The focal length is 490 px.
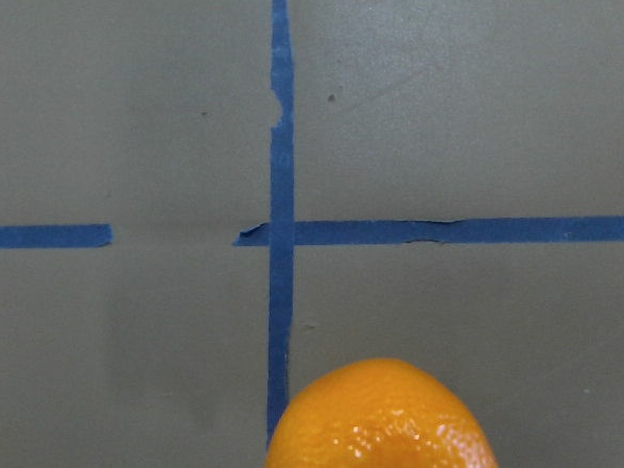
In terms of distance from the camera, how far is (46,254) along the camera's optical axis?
0.679 ft

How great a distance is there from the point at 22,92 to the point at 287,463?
0.192 meters

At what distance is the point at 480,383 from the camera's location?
19.0 centimetres

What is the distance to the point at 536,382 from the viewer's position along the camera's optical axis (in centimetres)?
18.9

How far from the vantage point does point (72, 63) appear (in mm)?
216

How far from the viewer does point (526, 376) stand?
18.9cm

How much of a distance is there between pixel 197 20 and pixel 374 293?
0.460ft

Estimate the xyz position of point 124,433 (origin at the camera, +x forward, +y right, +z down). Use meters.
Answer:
(0.197, -0.076, 0.081)

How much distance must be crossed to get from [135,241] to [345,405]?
4.44 inches

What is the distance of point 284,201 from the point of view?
203 millimetres

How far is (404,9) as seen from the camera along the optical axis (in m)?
0.209

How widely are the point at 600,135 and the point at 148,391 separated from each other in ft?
0.688

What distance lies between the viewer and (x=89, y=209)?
0.682 feet

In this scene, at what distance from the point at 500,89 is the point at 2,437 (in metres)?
0.250

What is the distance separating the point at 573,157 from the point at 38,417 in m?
0.242

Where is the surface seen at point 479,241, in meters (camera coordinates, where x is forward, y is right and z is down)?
(0.196, 0.067, 0.003)

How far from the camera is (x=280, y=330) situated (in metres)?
0.197

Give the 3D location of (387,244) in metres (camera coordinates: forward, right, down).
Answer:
(0.198, 0.031, 0.004)
